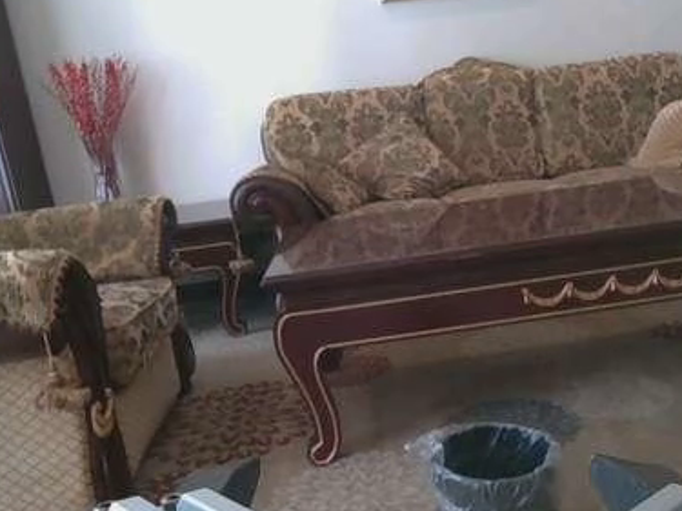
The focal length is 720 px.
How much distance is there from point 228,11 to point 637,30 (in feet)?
6.722

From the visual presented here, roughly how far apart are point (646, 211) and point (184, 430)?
4.799 feet

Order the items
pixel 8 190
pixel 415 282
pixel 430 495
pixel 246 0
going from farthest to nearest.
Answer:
pixel 246 0, pixel 8 190, pixel 415 282, pixel 430 495

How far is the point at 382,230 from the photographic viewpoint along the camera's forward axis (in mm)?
2160

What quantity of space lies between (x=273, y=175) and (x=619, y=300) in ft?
5.082

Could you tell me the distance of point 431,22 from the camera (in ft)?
11.893

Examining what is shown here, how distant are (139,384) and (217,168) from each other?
6.482 feet

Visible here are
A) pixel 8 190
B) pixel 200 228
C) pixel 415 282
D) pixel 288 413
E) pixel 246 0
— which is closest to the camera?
pixel 415 282

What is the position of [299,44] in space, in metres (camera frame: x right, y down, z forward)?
(-0.200, -1.036, 3.643)

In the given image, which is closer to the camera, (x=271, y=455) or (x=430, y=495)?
(x=430, y=495)

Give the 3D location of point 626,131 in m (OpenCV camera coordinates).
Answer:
(1.349, -0.584, 3.348)

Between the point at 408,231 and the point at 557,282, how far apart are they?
485 millimetres

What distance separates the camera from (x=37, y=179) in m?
3.621

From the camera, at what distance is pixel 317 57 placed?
3.655 m

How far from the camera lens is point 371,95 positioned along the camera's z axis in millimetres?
3412

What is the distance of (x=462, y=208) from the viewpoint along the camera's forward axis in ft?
7.706

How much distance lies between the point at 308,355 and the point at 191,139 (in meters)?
2.239

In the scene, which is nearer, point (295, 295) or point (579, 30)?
point (295, 295)

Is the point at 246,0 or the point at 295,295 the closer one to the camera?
the point at 295,295

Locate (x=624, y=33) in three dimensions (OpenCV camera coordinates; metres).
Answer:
(1.442, -1.126, 3.629)

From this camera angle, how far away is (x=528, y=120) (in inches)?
134.26

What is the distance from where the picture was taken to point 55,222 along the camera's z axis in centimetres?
232.8

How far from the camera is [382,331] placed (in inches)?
68.55
